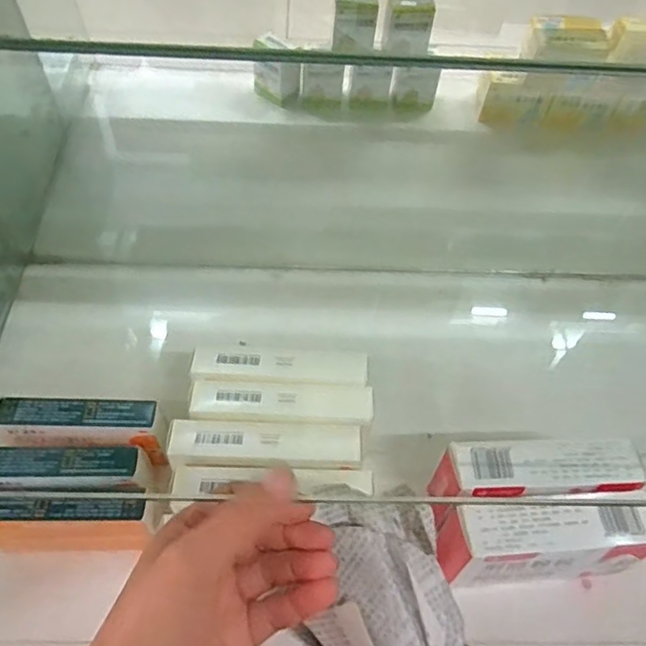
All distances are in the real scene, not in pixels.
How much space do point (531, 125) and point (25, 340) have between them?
29.31 inches

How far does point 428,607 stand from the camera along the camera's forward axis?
0.317 metres

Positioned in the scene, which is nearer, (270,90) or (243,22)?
(270,90)

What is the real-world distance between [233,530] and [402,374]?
0.445 m

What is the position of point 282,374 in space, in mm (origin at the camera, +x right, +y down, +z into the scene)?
(-34, 44, 505)

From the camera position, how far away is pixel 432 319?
2.291 ft

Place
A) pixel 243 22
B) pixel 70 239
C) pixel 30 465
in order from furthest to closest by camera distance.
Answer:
pixel 243 22
pixel 70 239
pixel 30 465

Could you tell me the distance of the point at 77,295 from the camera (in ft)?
2.231

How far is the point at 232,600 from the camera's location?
0.284m

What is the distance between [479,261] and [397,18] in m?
0.453

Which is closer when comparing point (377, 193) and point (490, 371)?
point (490, 371)

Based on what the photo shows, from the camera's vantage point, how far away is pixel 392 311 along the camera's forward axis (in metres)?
0.698

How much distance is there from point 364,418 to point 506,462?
122mm

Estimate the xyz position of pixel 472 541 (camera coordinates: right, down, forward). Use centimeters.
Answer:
(11.5, 16.8, 45.9)

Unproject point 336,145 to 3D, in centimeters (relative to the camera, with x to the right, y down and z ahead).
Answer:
(2.0, -26.0, 86.0)

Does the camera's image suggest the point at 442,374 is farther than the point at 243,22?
No

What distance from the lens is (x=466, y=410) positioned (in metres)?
0.666

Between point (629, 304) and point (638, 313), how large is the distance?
0.56 inches

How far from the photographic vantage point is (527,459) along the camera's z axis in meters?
0.493

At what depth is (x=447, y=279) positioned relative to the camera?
0.722 m

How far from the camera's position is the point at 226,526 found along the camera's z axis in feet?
0.800

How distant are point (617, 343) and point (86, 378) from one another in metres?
0.596

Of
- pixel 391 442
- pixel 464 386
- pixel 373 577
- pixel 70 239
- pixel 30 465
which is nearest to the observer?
pixel 373 577
